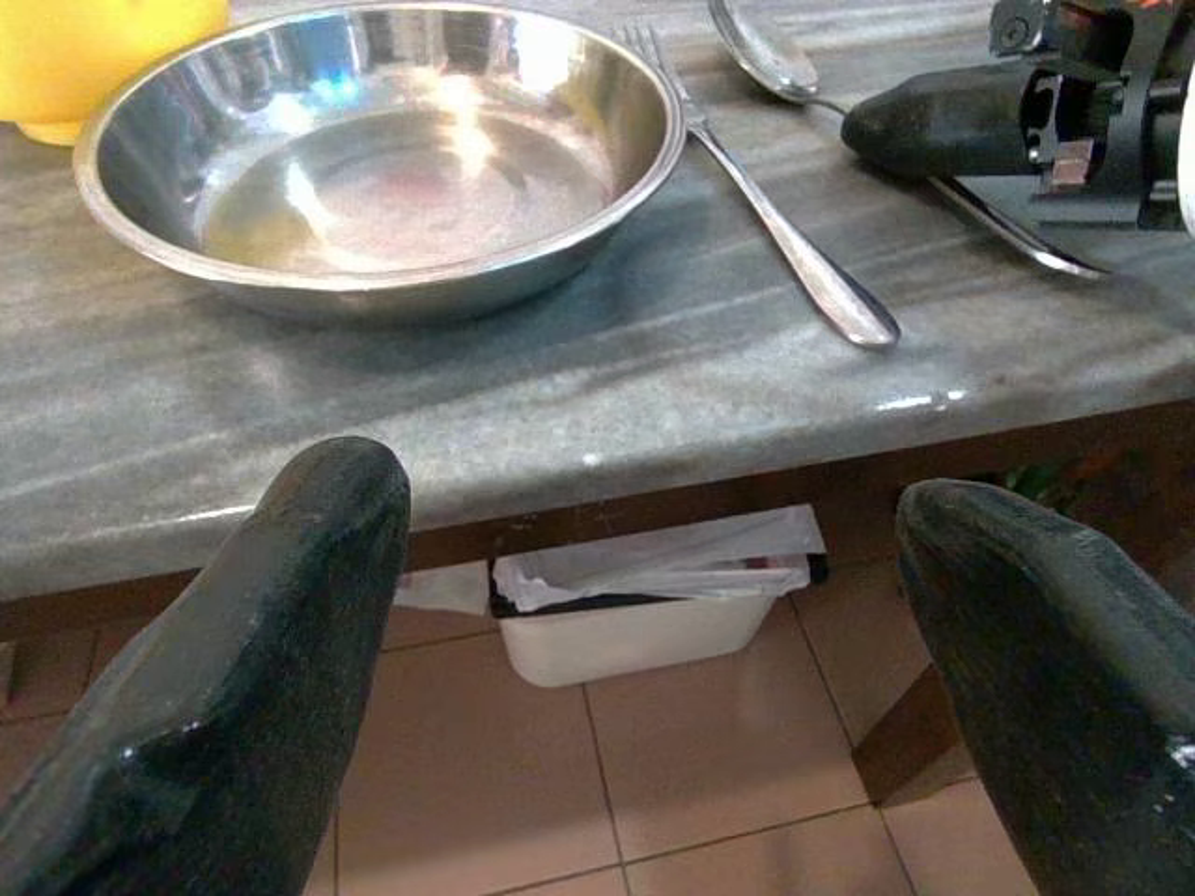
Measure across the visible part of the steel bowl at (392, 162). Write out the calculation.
Actual size ≈ 15.0 cm
Endpoints: (75, 162), (676, 162)
Apparent size = 676 - 75 = 601 px
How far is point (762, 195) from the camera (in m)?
0.224
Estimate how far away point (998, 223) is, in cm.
21.3
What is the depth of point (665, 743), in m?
0.839
